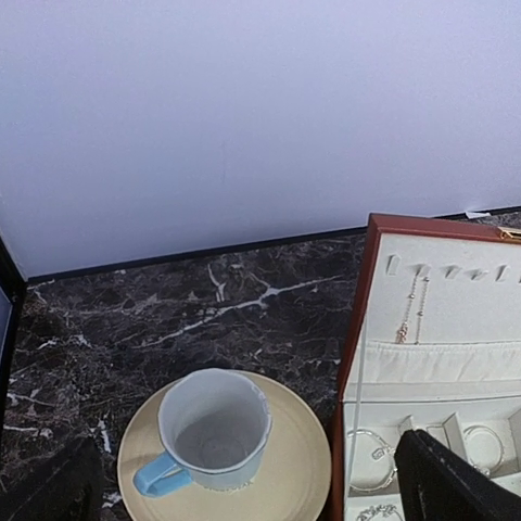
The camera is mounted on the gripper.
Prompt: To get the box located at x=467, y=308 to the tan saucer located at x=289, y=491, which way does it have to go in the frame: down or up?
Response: down

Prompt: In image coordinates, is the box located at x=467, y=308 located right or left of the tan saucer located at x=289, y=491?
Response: right

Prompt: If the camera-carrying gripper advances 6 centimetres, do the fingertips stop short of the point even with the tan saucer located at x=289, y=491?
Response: yes

